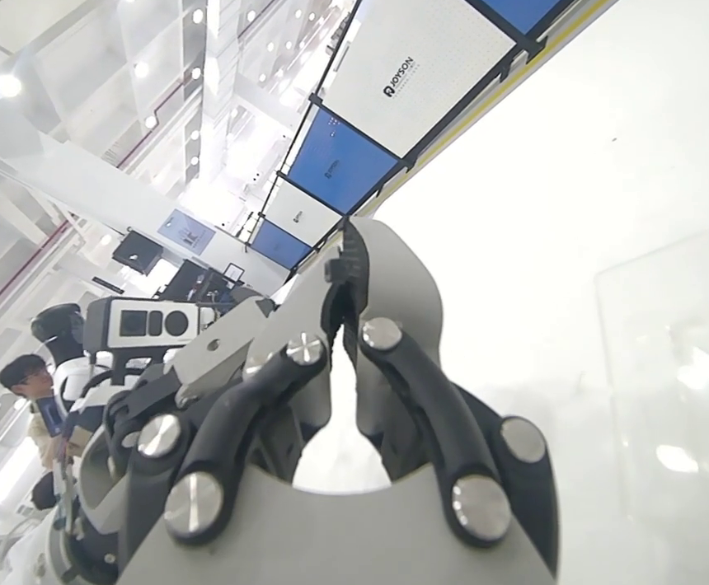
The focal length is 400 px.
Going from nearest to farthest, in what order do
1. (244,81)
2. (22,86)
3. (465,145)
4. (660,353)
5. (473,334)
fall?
1. (660,353)
2. (473,334)
3. (465,145)
4. (22,86)
5. (244,81)

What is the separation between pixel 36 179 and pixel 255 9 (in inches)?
189.11

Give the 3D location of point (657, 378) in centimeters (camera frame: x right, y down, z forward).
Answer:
(13.3, 3.6, 16.8)

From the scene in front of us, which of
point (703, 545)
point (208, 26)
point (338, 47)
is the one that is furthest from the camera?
point (208, 26)

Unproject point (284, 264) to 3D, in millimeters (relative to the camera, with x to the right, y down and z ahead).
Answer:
(-821, -393, 4532)

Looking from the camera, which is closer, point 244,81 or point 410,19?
point 410,19

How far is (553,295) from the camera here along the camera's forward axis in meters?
0.25

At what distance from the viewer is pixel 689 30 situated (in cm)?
23.9

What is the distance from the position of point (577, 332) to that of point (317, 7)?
832.1cm

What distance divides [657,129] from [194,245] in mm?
4597

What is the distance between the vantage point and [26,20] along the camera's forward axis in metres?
3.81

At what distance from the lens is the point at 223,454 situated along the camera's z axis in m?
0.07

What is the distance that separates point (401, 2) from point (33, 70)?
512.8 centimetres

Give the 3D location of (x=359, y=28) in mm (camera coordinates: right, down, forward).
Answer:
(48, -1615, 2076)

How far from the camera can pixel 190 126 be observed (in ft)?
22.55

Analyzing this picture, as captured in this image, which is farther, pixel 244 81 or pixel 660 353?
pixel 244 81

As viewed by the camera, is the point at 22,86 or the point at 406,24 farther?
the point at 22,86

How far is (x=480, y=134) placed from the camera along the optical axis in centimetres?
45.9

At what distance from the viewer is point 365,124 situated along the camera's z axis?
2655 millimetres

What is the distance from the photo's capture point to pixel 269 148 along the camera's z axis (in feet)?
23.48

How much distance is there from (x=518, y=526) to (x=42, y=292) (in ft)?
27.94

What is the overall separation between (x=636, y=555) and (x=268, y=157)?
7.76 meters

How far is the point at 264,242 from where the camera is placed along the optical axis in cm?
429.8
